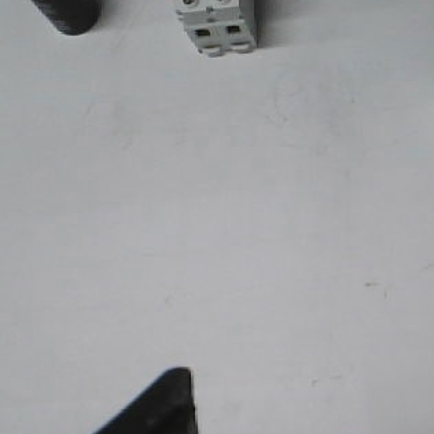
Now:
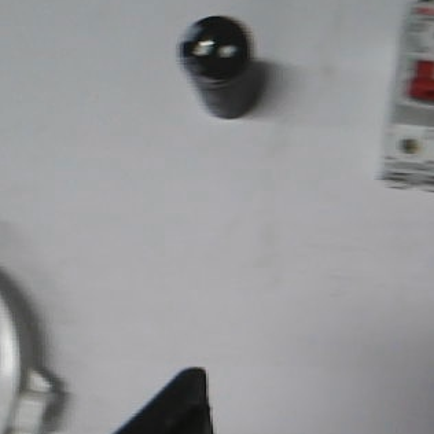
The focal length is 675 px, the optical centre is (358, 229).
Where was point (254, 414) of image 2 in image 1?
[119, 242]
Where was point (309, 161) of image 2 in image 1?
[143, 52]
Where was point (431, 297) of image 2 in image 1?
[251, 130]
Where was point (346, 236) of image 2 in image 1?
[178, 100]
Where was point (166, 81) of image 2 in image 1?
[30, 21]
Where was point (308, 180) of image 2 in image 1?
[143, 66]
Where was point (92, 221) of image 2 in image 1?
out of view
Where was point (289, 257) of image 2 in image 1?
[135, 124]
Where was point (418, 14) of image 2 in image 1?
out of view
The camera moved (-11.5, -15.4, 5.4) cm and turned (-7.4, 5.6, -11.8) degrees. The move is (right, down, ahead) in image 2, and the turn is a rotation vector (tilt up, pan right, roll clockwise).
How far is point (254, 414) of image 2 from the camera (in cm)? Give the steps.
Same point in image 1: (119, 242)
Lens distortion: small
Corrected for the turn = (119, 242) rotated by (7.4, -5.6, 11.8) degrees = (51, 95)
Shift in y = 95 - 414 = -319 px
Pixels from centre = 95 - 229 = -134 px
Depth = (focal length · move down - pixels from centre · move ahead) / shift = (675 · (-15.4) - (-134) · 5.4) / (-319) = (-10395 - (-723.6)) / (-319) = -9671.4 / (-319) = 30.3 cm
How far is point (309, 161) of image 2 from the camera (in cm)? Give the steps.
Same point in image 1: (143, 52)
Lens distortion: small
Corrected for the turn = (143, 52) rotated by (7.4, -5.6, 11.8) degrees = (110, -104)
Shift in y = -104 - 161 = -265 px
Pixels from centre = -104 - 229 = -333 px
Depth = (focal length · move down - pixels from centre · move ahead) / shift = (675 · (-15.4) - (-333) · 5.4) / (-265) = (-10395 - (-1798.2)) / (-265) = -8596.8 / (-265) = 32.4 cm
